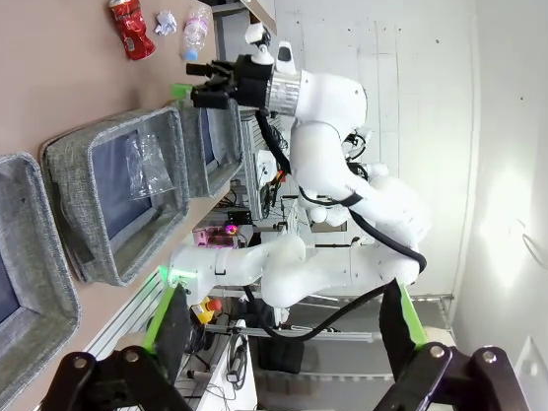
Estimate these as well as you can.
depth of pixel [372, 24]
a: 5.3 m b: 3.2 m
b
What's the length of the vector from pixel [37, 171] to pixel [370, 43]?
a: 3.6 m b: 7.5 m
a
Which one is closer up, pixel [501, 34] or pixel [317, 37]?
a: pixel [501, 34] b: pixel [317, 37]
a
